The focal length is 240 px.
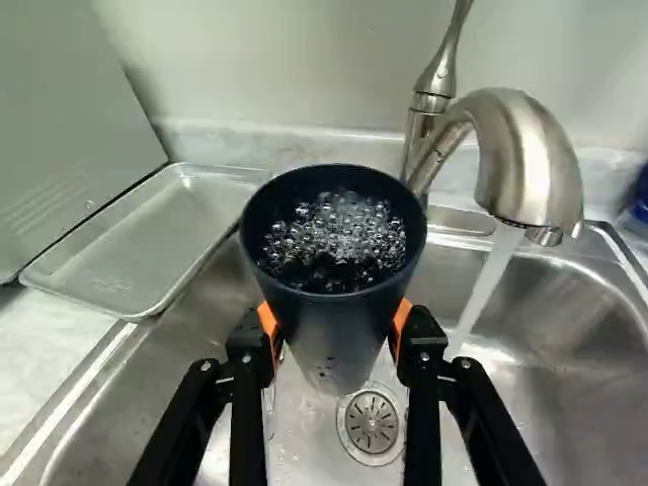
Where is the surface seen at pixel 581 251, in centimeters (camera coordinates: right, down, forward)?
(34.6, -0.2, 33.0)

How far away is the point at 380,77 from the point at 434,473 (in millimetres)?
438

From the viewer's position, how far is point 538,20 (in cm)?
28.1

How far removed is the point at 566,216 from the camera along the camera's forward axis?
11.7cm

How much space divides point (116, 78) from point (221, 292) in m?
0.380

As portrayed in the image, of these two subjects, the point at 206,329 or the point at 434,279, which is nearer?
the point at 206,329

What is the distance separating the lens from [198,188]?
0.490 metres

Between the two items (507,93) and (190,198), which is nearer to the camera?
(507,93)

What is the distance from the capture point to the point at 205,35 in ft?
1.203

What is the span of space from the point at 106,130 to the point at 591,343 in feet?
2.519

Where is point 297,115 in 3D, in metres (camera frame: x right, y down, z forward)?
(-0.062, -0.240, 0.424)

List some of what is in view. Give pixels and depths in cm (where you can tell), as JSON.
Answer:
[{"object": "sink", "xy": [582, 349], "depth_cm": 31.9}, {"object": "dark tapered cup", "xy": [342, 305]}, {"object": "drain", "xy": [372, 422], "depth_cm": 38.8}, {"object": "water stream", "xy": [490, 278]}, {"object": "faucet", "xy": [532, 161], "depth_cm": 12.2}, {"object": "metal tray", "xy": [122, 263], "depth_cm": 34.6}]

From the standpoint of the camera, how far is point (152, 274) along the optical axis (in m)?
0.327

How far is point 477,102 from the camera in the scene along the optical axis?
0.157m

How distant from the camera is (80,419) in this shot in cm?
21.4

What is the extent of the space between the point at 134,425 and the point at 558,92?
675 mm

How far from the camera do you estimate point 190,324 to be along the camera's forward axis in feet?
1.068

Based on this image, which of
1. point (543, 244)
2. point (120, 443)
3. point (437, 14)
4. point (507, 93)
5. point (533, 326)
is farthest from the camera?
point (533, 326)
